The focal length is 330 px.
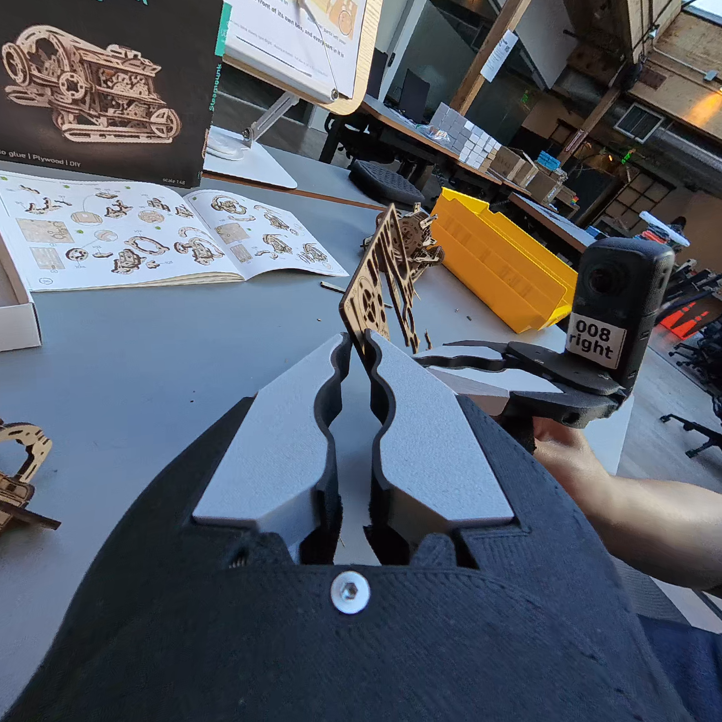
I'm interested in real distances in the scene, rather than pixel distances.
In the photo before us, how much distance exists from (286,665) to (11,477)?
15.9 centimetres

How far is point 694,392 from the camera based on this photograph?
4.097 metres

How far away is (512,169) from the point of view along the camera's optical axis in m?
4.158

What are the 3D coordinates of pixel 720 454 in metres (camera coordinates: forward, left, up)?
(3.066, -3.354, -0.872)

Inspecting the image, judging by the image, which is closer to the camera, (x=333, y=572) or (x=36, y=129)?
(x=333, y=572)

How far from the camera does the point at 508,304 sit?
1.835ft

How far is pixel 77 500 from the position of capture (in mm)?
151

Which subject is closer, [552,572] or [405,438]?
[552,572]

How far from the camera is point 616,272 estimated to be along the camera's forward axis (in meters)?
0.201

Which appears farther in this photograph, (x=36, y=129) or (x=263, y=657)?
(x=36, y=129)

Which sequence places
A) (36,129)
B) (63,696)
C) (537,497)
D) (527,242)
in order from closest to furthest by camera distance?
(63,696) → (537,497) → (36,129) → (527,242)

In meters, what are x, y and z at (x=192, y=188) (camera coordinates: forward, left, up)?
(0.387, 0.198, 0.202)

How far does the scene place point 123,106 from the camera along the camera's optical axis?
29.2cm

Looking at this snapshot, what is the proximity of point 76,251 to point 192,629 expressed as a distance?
11.67 inches

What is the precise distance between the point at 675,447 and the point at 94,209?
12.489ft

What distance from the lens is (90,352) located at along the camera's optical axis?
20.0cm

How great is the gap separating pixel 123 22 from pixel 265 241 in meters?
0.183

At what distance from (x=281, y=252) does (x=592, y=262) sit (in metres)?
0.281

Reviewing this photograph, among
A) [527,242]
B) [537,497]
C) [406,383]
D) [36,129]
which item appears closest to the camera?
[537,497]

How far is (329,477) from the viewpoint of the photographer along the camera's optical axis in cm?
7.3

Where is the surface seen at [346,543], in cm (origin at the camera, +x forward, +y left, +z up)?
(19.4, 0.9, -10.8)

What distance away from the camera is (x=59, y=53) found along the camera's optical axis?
248 millimetres

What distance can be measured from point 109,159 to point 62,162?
0.037 m
